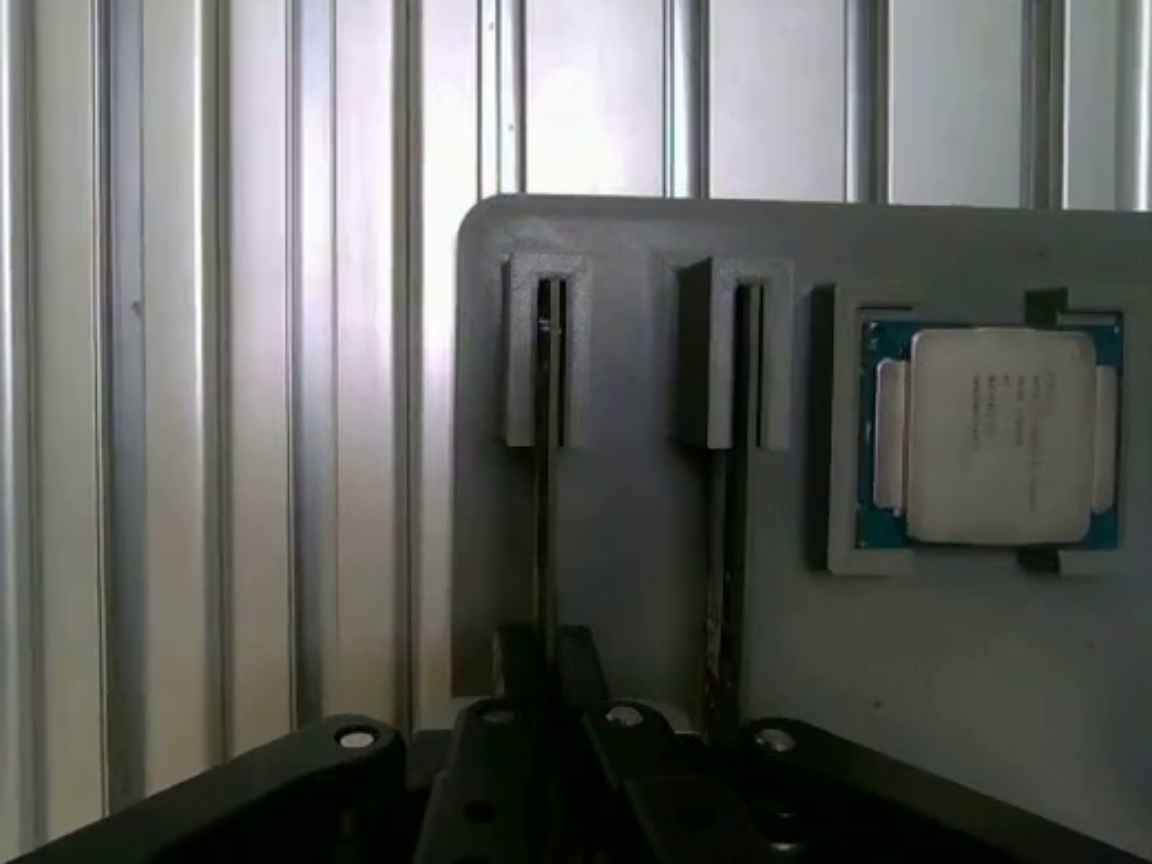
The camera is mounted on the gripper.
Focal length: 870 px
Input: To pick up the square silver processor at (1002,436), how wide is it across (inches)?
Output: 1.5
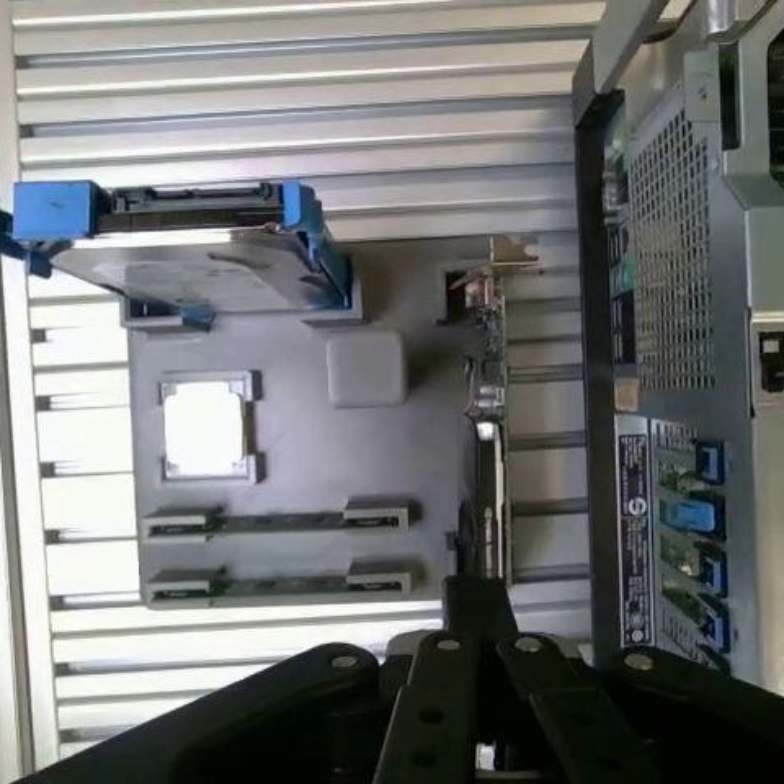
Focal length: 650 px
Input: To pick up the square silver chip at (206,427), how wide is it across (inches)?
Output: 1.9
